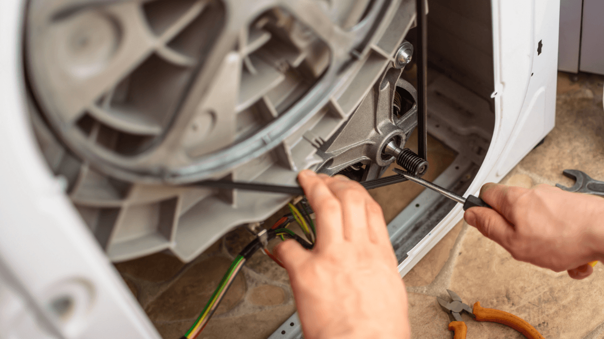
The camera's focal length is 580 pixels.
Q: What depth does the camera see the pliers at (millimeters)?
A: About 708 millimetres.
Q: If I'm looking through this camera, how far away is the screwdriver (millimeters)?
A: About 619 millimetres.
